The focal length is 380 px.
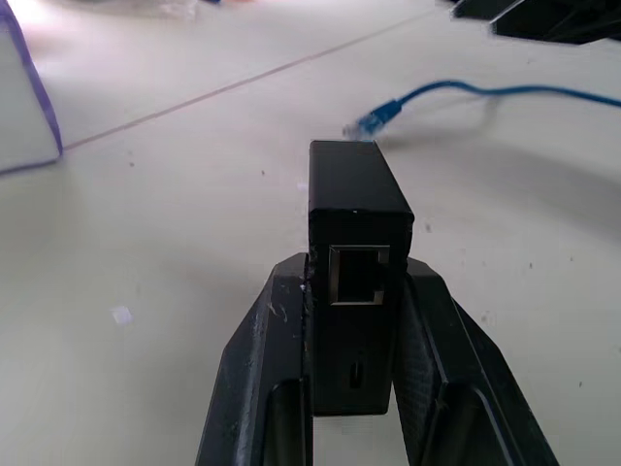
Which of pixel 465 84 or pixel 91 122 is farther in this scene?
pixel 465 84

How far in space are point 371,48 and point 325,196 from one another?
330mm

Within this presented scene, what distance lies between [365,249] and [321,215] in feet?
0.037

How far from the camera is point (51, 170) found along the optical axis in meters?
0.170

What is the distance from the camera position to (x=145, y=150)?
0.190m

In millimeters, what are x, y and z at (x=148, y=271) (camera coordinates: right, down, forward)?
(-57, 13, 134)

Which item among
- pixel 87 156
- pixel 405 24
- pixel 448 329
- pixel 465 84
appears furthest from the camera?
pixel 405 24

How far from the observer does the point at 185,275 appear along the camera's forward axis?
134 millimetres

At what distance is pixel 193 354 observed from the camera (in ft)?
0.360

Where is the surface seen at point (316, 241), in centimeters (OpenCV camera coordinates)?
(0.1, 0.1, 7.5)

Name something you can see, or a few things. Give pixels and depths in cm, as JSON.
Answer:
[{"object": "small black box", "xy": [355, 228], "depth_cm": 7.4}]

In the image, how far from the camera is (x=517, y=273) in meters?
0.150

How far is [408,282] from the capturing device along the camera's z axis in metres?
0.079

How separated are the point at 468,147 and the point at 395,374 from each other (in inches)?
7.09

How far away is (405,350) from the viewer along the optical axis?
2.95 inches

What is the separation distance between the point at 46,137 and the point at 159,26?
226 millimetres

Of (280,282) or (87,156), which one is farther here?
(87,156)

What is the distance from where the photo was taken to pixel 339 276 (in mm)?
77
